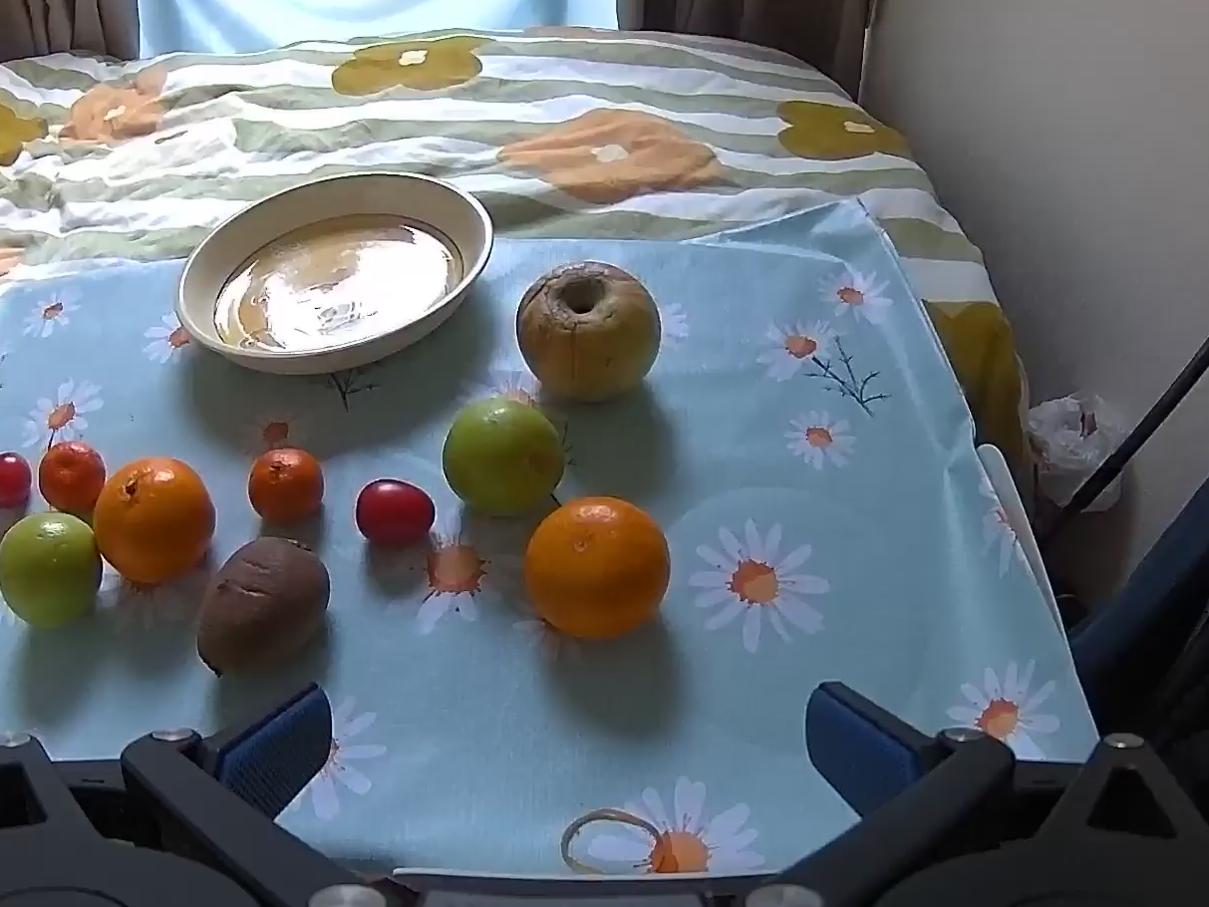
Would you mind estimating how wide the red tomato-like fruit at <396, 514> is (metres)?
around 0.04 metres
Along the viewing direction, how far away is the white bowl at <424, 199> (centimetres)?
around 46 centimetres
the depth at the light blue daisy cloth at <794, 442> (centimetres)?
around 37 centimetres
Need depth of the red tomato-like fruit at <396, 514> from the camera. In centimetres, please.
around 32 centimetres
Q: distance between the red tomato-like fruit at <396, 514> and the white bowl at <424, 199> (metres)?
around 0.26 metres
